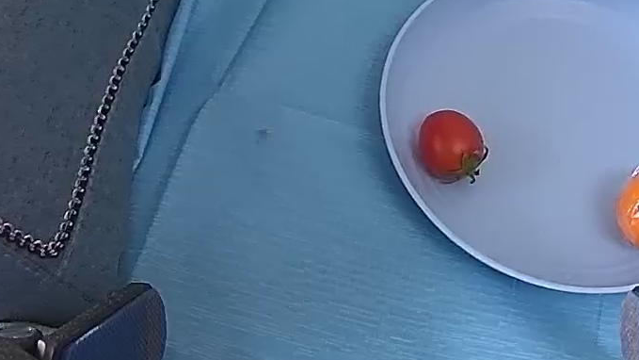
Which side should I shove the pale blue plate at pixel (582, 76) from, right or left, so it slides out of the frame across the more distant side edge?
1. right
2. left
1. right
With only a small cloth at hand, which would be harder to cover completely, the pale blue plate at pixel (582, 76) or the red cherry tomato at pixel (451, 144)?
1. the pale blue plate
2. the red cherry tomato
1. the pale blue plate
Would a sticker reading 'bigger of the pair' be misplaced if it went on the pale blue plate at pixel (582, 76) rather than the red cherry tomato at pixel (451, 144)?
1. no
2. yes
1. no
